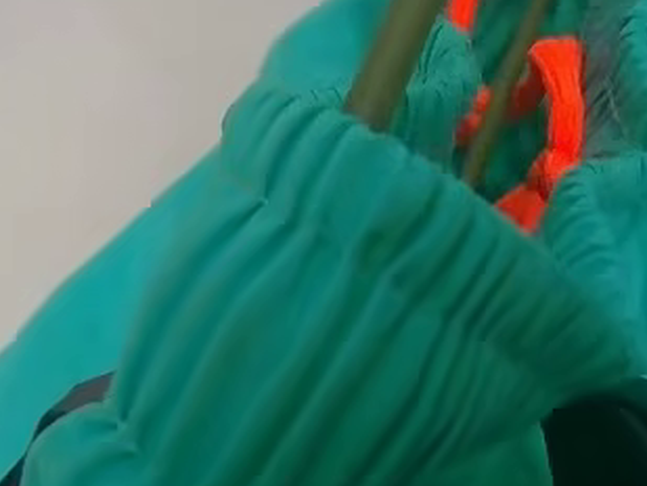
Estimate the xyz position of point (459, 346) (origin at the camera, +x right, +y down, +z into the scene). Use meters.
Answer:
(0.010, 0.008, 0.064)

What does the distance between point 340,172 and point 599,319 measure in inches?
0.99

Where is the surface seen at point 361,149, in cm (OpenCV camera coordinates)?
(0.3, -0.7, 6.1)

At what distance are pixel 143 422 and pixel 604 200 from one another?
60 millimetres

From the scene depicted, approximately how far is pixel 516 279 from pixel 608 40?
74 millimetres

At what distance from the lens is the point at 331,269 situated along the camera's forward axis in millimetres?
61

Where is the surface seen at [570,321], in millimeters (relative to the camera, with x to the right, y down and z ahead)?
(20, 7, 68)

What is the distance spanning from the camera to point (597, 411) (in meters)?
0.07

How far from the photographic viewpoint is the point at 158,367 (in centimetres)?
6.2

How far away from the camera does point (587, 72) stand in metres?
0.12

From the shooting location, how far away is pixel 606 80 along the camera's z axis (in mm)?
121

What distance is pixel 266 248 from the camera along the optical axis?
0.201 ft

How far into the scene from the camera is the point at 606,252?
3.49 inches

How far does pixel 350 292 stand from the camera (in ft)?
0.20

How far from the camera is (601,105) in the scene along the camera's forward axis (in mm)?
119
